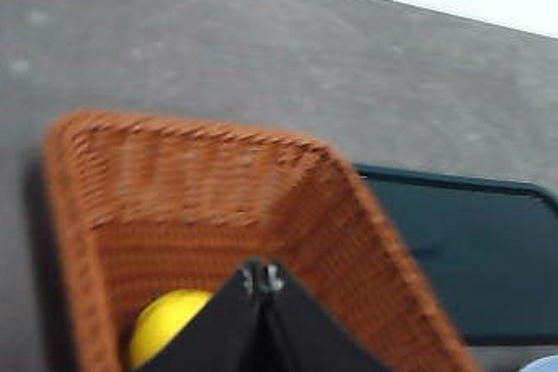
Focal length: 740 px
### How far is the wicker basket located at (163, 203) from me, looking through this camera?
[A] 0.23 m [B] 0.45 m [C] 0.06 m [D] 0.12 m
[B]

### How far is the lemon located at (163, 317) from me, looking through this camera?
[A] 0.18 m [B] 0.33 m
[B]

### Which way to the lemon located at (163, 317) from the tool tip, left or right?
[A] left [B] right
[A]

